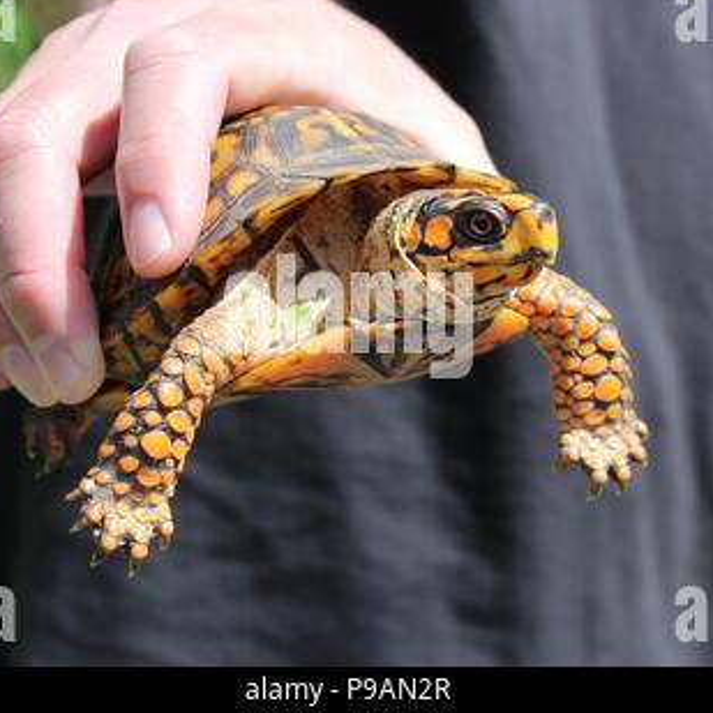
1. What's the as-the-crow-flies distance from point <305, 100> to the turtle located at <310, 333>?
Roughly 7.4 centimeters
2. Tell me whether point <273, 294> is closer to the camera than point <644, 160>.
Yep
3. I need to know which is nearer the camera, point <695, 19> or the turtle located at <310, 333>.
The turtle located at <310, 333>
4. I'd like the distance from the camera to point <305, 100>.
Roughly 60.0 centimeters
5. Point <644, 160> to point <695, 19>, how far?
Roughly 4.9 centimeters
